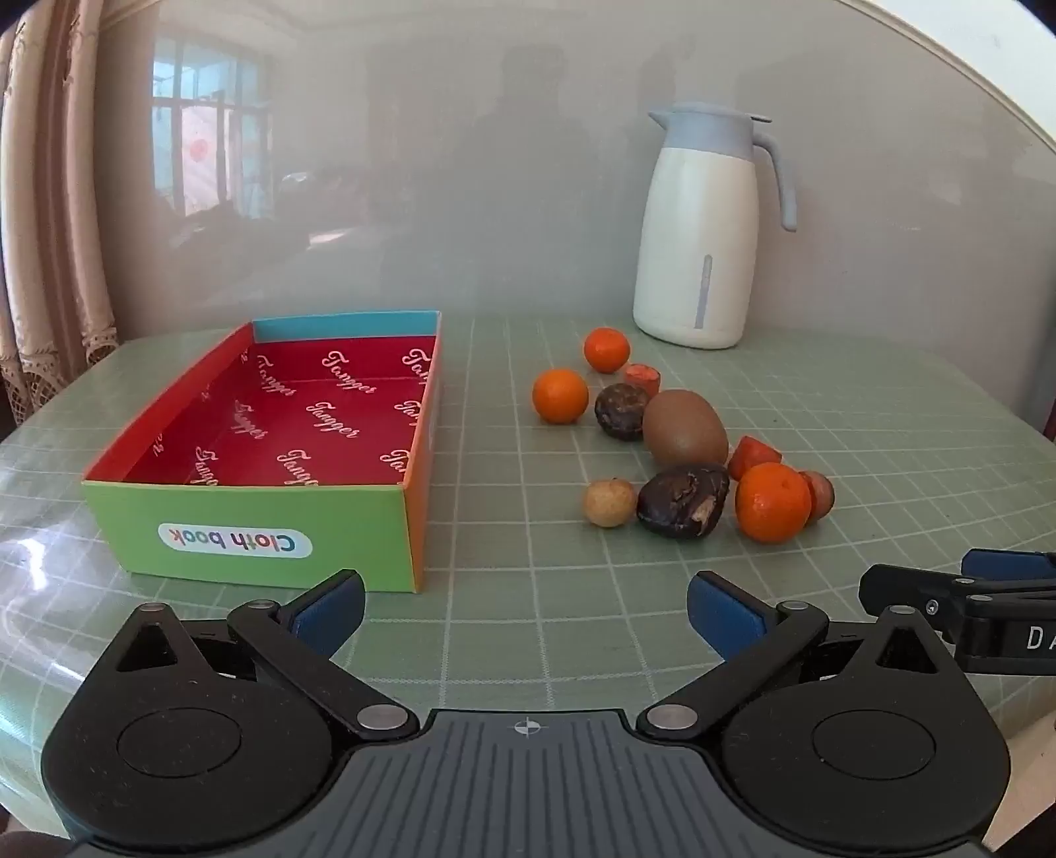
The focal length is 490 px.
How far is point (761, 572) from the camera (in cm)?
22.3
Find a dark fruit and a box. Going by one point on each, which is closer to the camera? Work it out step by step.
Dark fruit: at (680, 505), depth ≈ 23.5 cm
Box: at (280, 462), depth ≈ 28.4 cm
Compare the depths: 23.5 < 28.4
Answer: dark fruit
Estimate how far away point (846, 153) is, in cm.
47.6
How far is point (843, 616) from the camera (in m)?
0.189
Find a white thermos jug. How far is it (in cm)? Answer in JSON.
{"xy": [701, 210], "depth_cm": 42.6}
